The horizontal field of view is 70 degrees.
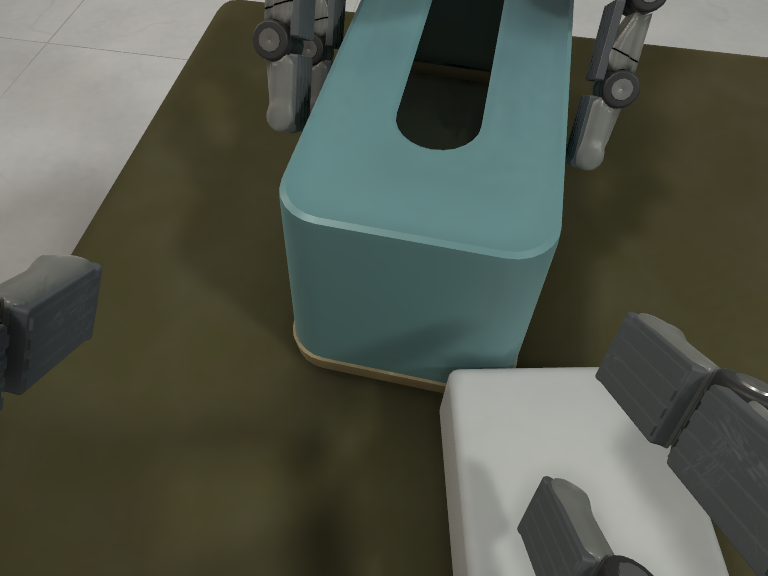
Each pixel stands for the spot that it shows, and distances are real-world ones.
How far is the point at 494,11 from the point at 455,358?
22.3cm

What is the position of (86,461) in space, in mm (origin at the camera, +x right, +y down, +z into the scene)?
(-125, 73, 231)

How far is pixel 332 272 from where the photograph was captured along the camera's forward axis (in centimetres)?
19.2

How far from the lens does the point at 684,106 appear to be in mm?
361

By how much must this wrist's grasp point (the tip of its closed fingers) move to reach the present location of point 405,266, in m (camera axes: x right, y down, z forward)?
(0.017, -0.028, 0.035)

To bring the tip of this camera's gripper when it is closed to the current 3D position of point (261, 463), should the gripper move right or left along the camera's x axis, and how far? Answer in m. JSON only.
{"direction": "left", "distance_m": 0.042}

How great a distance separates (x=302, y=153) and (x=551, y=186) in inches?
3.37

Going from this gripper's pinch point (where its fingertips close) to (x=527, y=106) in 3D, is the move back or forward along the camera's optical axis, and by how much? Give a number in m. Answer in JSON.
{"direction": "forward", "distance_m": 0.062}

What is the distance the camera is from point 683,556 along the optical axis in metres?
0.176

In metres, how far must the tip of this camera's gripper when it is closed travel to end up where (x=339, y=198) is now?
0.062

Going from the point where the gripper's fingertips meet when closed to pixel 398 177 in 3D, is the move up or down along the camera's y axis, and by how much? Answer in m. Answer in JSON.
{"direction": "up", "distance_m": 0.058}

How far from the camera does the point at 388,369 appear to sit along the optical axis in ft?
0.789

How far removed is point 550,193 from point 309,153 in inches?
3.28

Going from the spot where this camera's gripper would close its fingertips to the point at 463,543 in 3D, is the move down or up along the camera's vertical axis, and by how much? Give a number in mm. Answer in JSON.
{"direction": "down", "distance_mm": 64}

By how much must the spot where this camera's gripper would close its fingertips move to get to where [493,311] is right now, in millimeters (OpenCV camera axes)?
(48, -13, 45)

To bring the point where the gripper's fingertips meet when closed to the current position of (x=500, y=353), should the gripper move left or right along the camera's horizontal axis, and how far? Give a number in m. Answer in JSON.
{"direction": "right", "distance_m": 0.055}

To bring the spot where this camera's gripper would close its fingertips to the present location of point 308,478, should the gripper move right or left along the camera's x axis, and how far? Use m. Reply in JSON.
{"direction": "left", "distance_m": 0.021}

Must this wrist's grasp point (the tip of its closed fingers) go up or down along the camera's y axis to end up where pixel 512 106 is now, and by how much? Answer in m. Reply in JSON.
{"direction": "up", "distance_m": 0.089}

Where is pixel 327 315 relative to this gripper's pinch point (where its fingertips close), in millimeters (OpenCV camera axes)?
(-12, -10, 70)

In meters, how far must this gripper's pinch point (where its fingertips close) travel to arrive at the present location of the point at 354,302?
0.061
